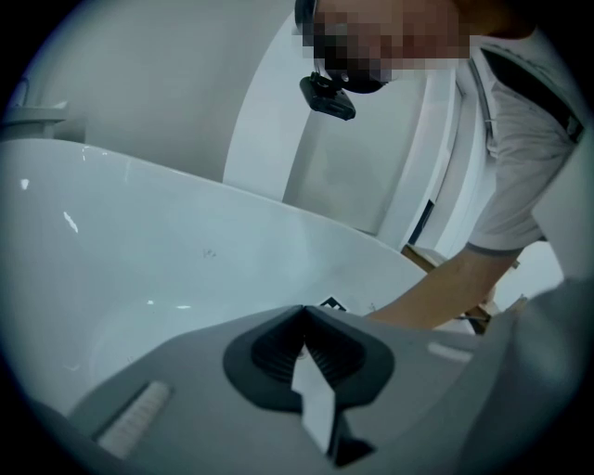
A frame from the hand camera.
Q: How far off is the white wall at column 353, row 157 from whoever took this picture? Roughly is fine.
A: I'd say 67 centimeters.
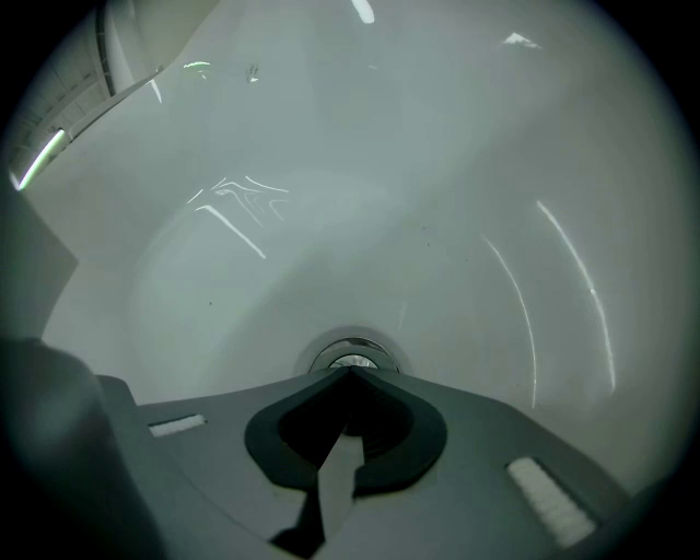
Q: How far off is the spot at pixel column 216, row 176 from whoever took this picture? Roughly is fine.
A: I'd say 29 centimeters.
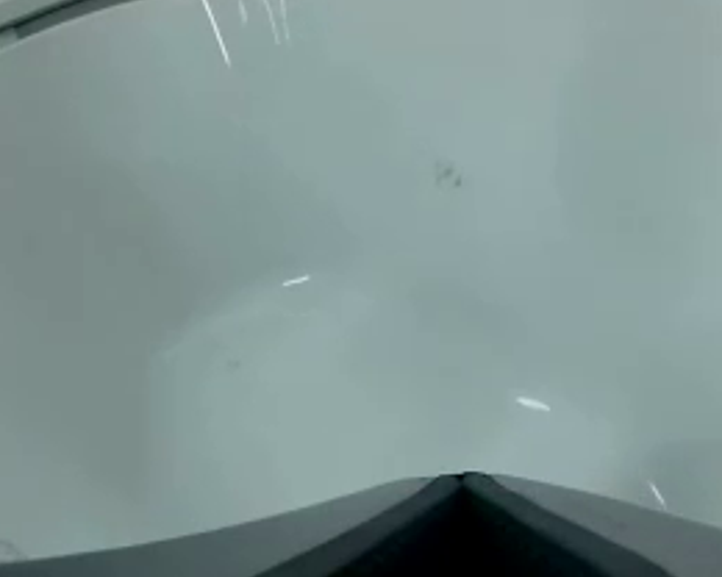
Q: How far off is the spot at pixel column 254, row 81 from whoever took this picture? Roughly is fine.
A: I'd say 65 centimeters.
